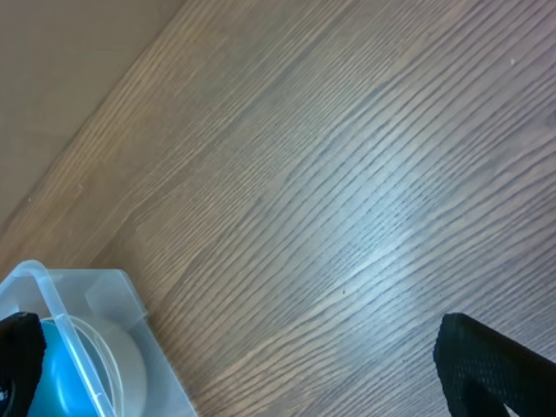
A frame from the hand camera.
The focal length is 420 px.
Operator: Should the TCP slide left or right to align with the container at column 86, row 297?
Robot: Left, no doubt.
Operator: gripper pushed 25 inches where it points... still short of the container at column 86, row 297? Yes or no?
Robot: no
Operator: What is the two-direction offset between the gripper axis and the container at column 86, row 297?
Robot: Move 7.0 inches left and 10.0 inches down.
